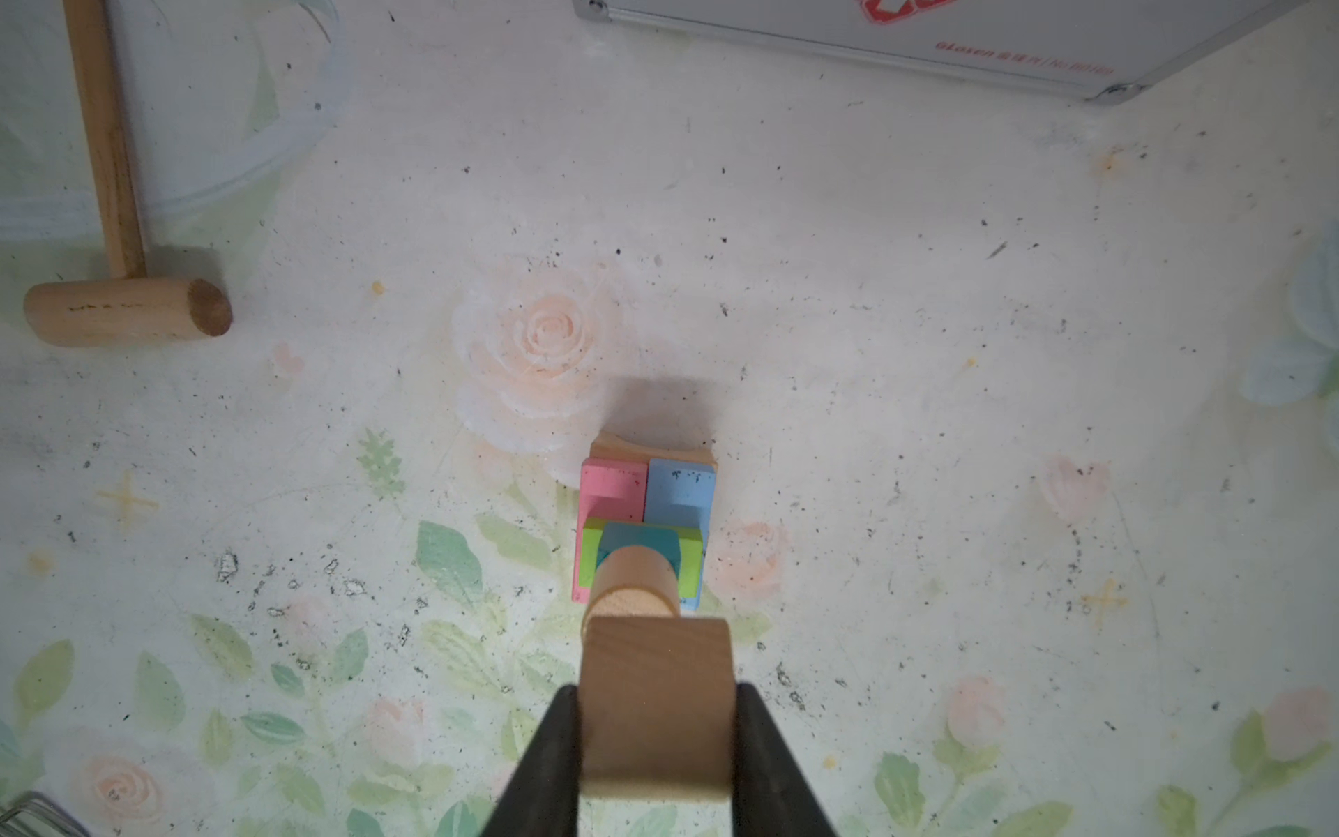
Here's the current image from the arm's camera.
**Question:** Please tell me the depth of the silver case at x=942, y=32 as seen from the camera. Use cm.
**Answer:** 18.7 cm

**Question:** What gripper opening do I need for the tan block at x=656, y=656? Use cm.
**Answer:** 2.9 cm

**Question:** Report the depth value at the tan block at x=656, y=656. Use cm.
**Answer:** 9.2 cm

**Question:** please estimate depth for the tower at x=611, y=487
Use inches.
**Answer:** 8.0 in

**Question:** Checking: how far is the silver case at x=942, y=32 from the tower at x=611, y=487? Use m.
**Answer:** 0.217 m

